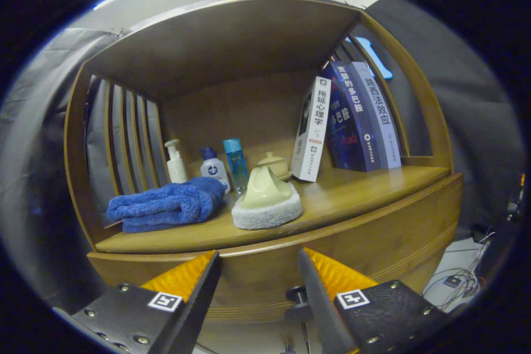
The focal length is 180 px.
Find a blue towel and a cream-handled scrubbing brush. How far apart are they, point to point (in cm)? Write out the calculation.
Blue towel: pixel (176, 204), depth ~ 21.0 cm
Cream-handled scrubbing brush: pixel (269, 207), depth ~ 16.2 cm
Difference across the image ~ 11.2 cm
Depth difference = 21.0 - 16.2 = 4.8 cm
Total distance = sqrt(difference across the image**2 + depth difference**2) = sqrt(11.2**2 + 4.8**2) = 12.2 cm
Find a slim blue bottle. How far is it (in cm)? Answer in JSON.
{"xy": [231, 143], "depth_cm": 40.5}
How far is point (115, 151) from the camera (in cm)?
28.5
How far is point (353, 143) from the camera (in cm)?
32.2
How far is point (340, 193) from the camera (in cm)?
21.1
